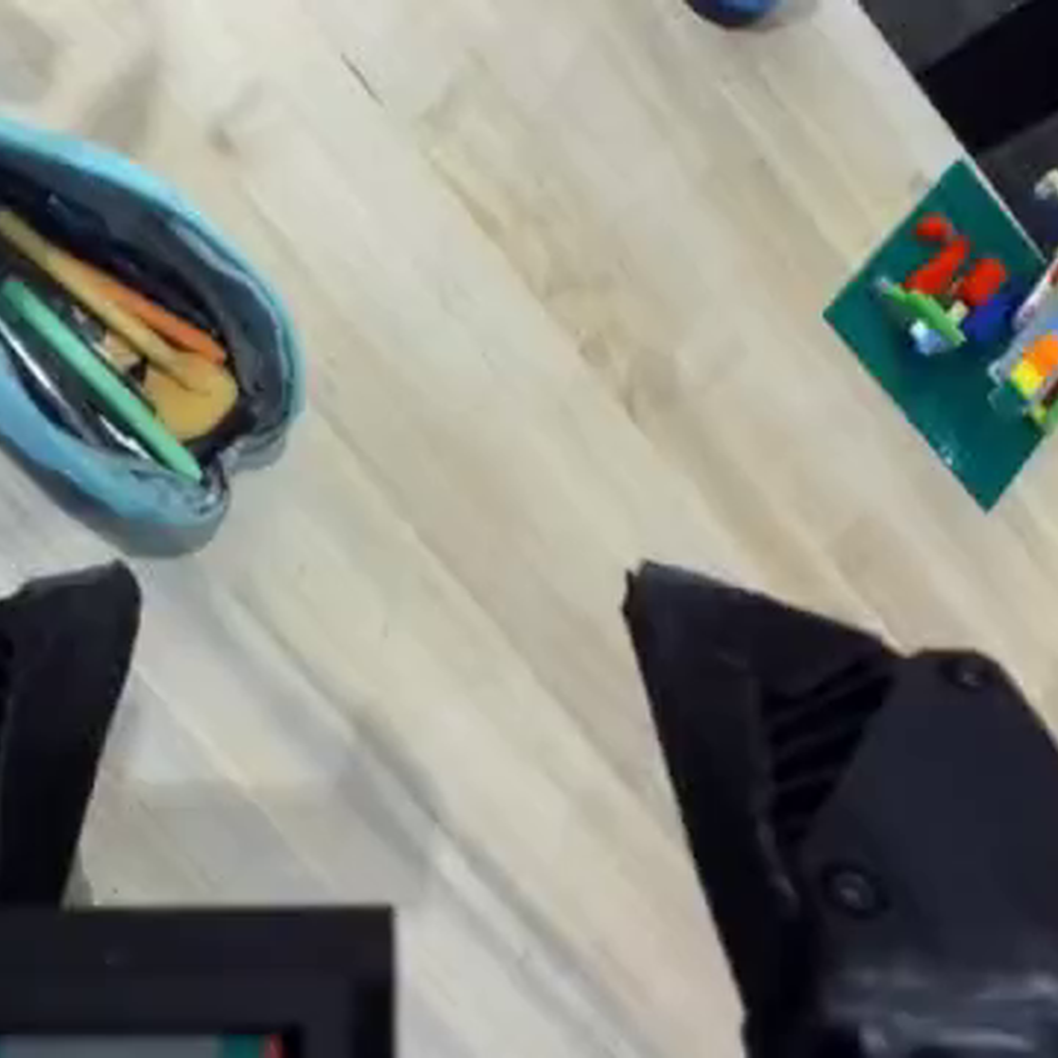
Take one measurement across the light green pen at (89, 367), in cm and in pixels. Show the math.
Physical size ≈ 11.4 cm
Edge pixels: (6, 281), (198, 480)
Size in pixels = sqrt((198 - 6)^2 + (480 - 281)^2) = 277 px
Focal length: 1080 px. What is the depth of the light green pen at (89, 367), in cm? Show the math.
Depth = focal length * physical size / size in pixels = 1080 * 11.4 / 277 = 44.4 cm
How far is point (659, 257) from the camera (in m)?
0.600
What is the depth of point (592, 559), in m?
0.563
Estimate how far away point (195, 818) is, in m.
0.486
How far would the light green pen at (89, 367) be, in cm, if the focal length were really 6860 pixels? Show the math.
Depth = focal length * physical size / size in pixels = 6860 * 11.4 / 277 = 282.3 cm
